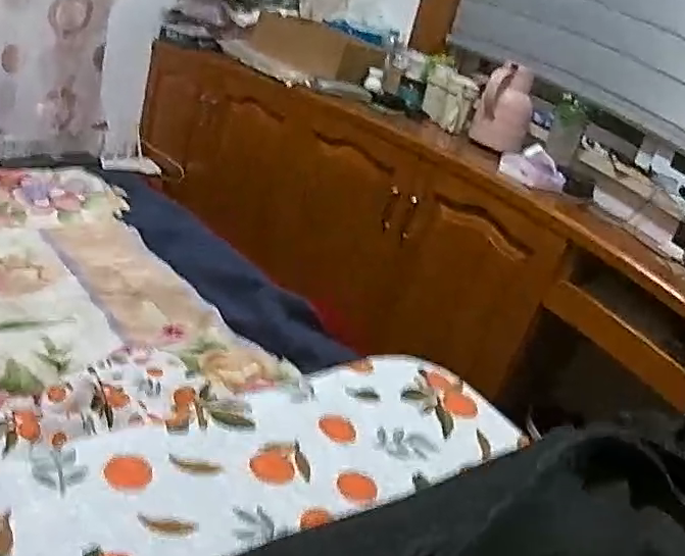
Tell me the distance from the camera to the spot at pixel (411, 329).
~1.42 metres
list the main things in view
Patterned bedding, a wooden cabinet, a cardboard box, a pink jug, bottles, a curtain and a window blind.
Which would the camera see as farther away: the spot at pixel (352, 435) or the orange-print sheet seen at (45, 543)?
the spot at pixel (352, 435)
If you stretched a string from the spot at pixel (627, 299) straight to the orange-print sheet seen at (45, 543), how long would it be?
~1.16 metres
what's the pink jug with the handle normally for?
It's normally used for holding and pouring drinks or hot water.
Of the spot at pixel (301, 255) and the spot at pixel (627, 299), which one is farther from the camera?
the spot at pixel (301, 255)
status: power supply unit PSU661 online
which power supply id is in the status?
PSU661
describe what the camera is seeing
A bed with patterned bedding sits beside a long wooden cabinet whose top is cluttered with household items, with a dark object close to the camera at the lower right.
